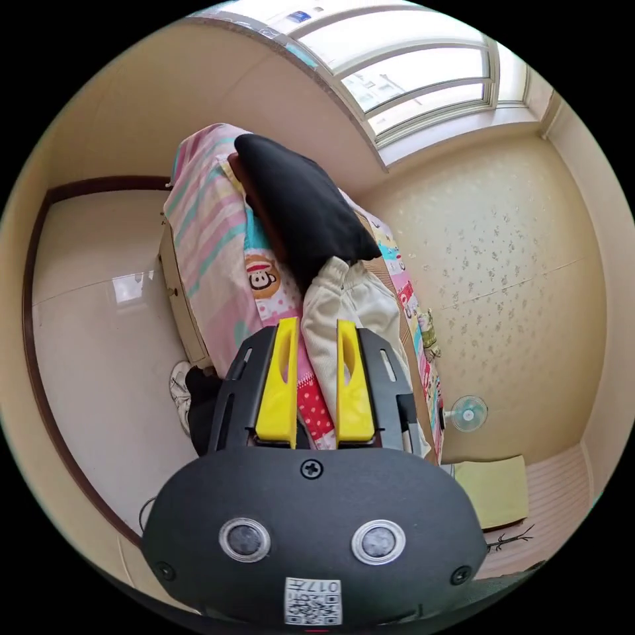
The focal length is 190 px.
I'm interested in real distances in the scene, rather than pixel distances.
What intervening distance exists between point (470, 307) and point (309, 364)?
6.309 feet

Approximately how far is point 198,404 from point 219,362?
15.2cm

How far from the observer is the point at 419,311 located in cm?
170.9

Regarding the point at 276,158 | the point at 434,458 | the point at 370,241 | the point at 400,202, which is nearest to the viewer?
the point at 276,158

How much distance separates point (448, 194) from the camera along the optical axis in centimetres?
131.7

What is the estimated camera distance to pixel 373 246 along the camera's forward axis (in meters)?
0.507

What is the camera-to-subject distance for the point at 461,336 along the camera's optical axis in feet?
5.301

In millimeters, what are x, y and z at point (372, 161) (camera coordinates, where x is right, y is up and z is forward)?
(467, 1422, 1223)

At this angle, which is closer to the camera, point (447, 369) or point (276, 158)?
point (276, 158)

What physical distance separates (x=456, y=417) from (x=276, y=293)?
7.184ft

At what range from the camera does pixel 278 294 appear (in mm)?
338

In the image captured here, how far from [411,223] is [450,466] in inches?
123.86

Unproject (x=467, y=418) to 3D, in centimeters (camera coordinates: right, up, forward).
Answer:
(151.7, -96.2, 140.5)

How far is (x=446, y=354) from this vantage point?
5.695 ft

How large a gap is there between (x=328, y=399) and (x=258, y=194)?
412 mm

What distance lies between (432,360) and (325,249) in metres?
1.949

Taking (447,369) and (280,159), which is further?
(447,369)

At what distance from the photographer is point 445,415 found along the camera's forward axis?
1.667m

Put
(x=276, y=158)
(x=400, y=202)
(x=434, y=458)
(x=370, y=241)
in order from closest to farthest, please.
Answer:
(x=276, y=158), (x=370, y=241), (x=434, y=458), (x=400, y=202)

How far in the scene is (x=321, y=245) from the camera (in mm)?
306

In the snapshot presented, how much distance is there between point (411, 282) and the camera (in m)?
1.787

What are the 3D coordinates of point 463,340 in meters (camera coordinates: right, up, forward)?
(1.502, -0.171, 1.609)

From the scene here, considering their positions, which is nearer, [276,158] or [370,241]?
[276,158]
